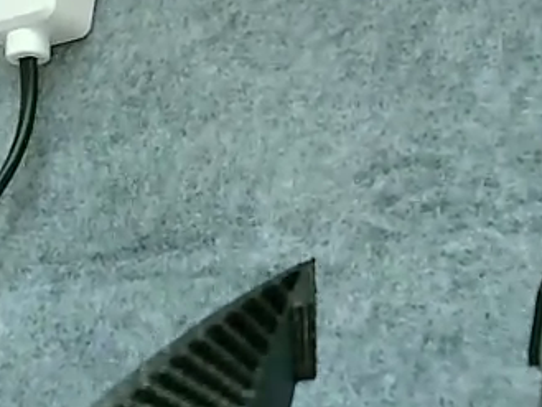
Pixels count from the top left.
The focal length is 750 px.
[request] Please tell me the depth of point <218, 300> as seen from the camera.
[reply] Roughly 16.8 cm.
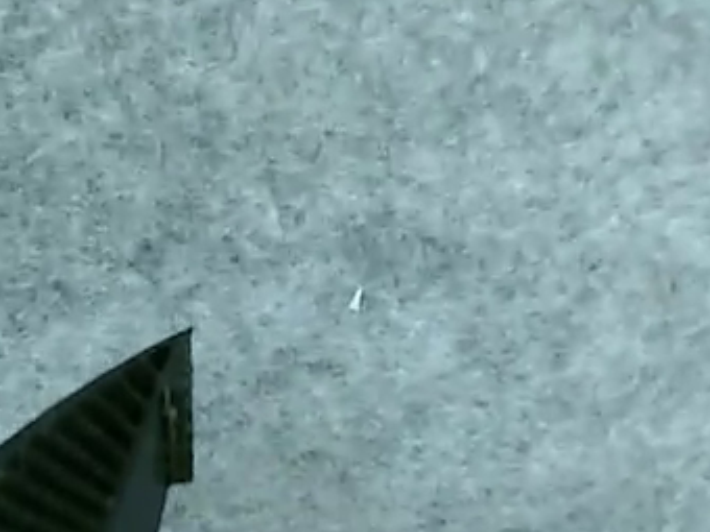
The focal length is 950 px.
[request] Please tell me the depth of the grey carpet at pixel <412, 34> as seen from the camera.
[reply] Roughly 12.1 cm.
